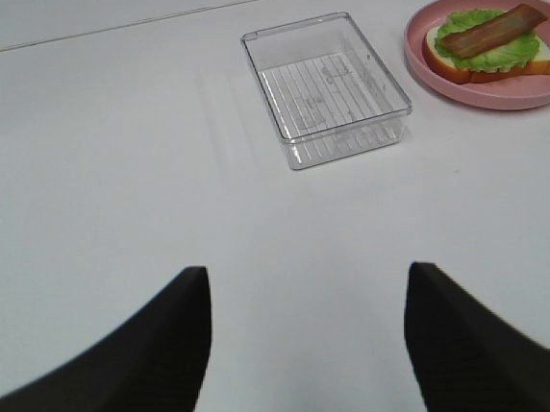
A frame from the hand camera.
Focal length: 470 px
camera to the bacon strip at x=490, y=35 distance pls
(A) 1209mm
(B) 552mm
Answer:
B
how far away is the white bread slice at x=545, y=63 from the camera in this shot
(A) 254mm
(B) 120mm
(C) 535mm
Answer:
C
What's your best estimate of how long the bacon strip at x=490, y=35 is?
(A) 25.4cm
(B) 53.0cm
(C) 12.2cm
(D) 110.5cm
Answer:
C
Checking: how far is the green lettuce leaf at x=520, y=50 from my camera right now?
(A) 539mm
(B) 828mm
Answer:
A
